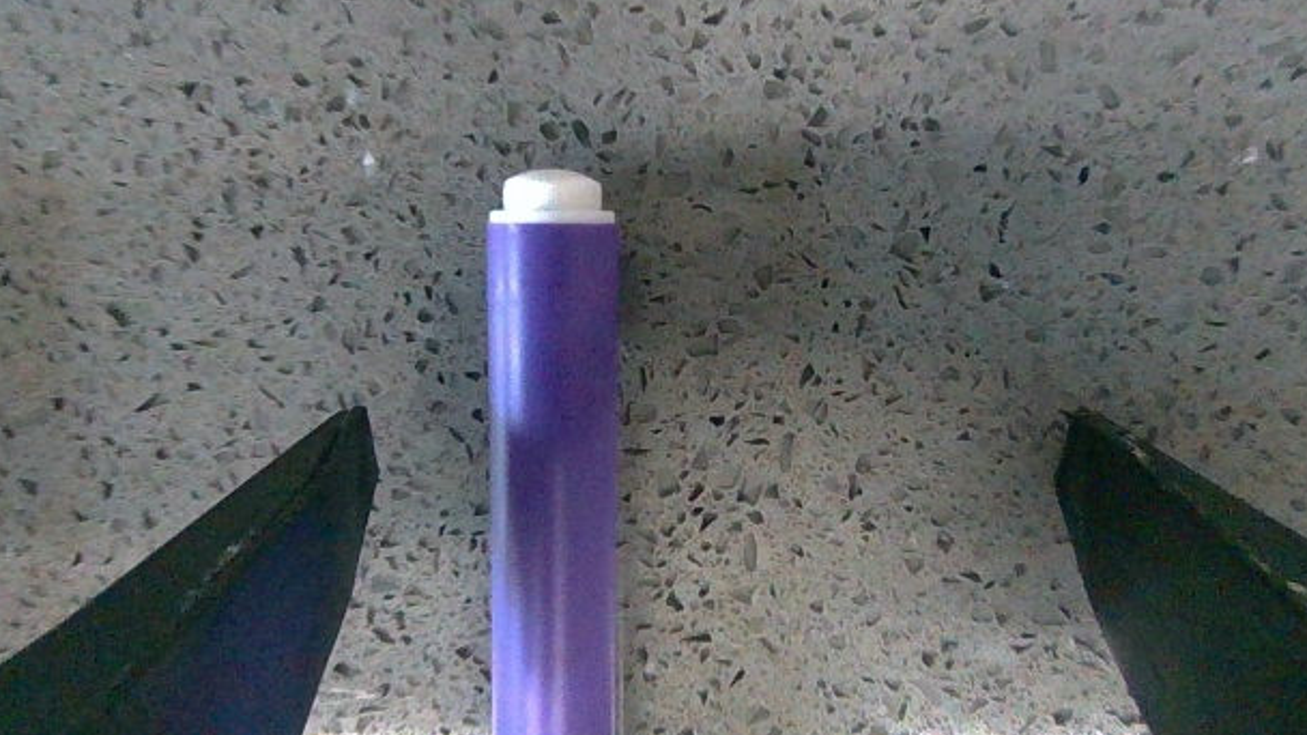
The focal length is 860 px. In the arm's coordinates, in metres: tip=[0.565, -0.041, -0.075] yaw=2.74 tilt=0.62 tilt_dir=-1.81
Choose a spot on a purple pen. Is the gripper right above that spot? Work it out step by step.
Purple pen: at (551, 235)
Spot straight below the gripper: (705, 439)
Error right in the picture: about -0.017 m
Error up in the picture: about 0.023 m
Picture right, in the arm's axes = (cos(yaw), sin(yaw)) = (cos(2.74), sin(2.74)) = (-0.920, 0.391)
Picture up, in the arm's axes = (-sin(yaw), cos(yaw)) = (-0.391, -0.920)
Move = error right * picture right + error up * picture up = -0.017 * (-0.920, 0.391) + 0.023 * (-0.391, -0.920) = (0.007, -0.028) m
Target = tip + move = (0.565, -0.041) + (0.007, -0.028) = (0.572, -0.069) m
Length of the move = sqrt(0.007^2 + (-0.028)^2) = 0.029 m
Lined up (within 0.02 m)? 0.029 >= 0.02, so no
